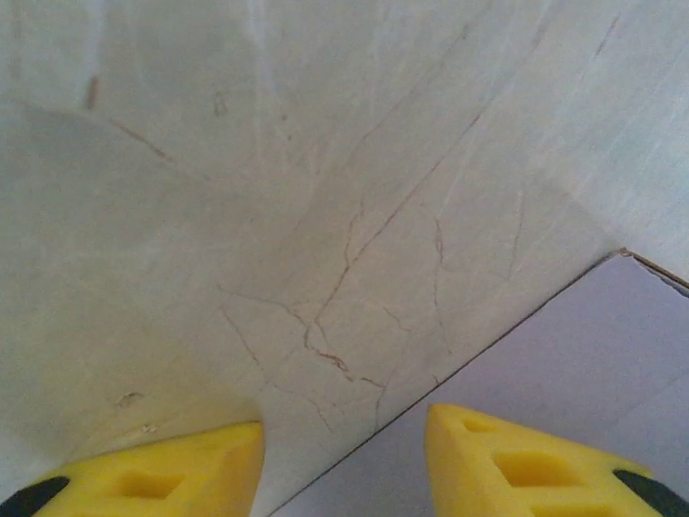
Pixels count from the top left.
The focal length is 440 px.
<question>how far away is the surface at (292, 341) from the camera in this shot
[millimetres]</question>
<answer>69</answer>
<question>Tell me if the lavender box panel @ (609, 371) is nearer to the camera than 180 millimeters.</question>
<answer>yes</answer>
<question>The surface at (280, 410) and the surface at (477, 175): which of them is farther from the lens?</question>
<answer>surface at (280, 410)</answer>
